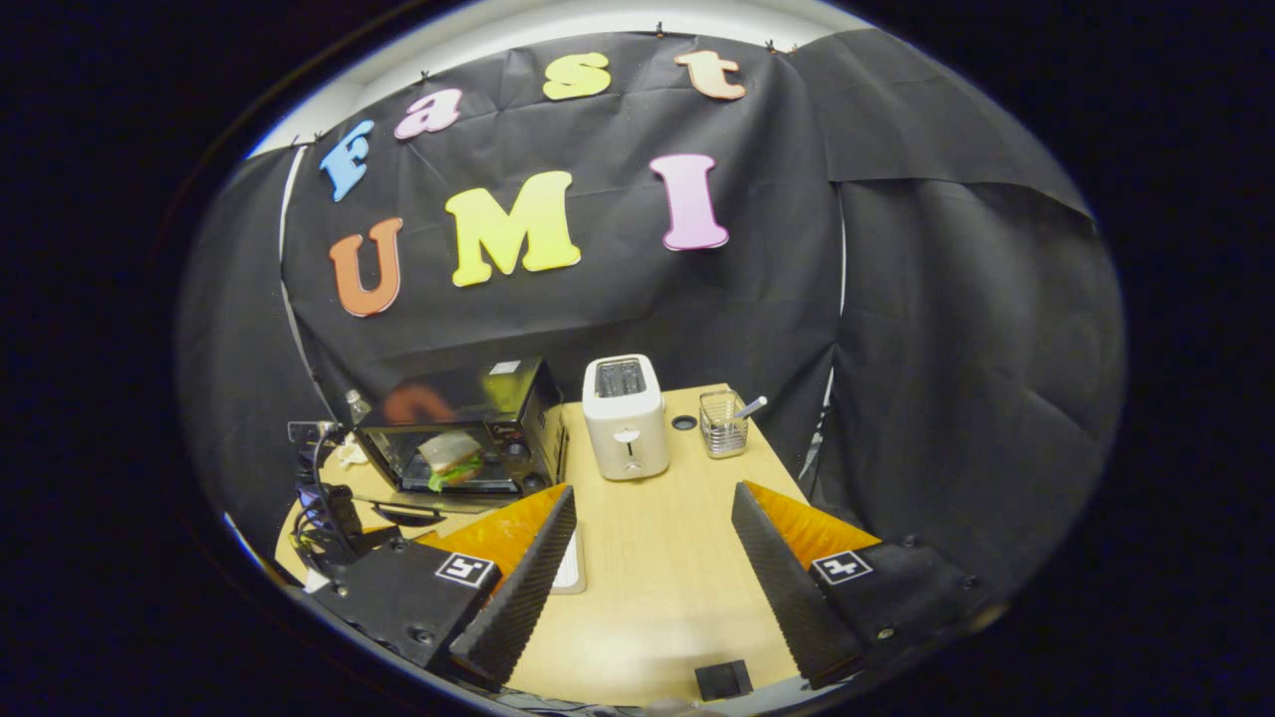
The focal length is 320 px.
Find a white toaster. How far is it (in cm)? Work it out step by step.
Location: (622, 386)
Opposite edges: (586, 421), (663, 413)
Apparent size = √((663 - 586)² + (421 - 413)²) = 77 px
True size ≈ 10.8 cm
Distance from the camera = focal length × true size / apparent size = 320 × 10.8 / 77 = 44.9 cm
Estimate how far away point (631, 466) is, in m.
0.459
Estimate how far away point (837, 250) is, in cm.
74.0
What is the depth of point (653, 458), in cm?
46.3
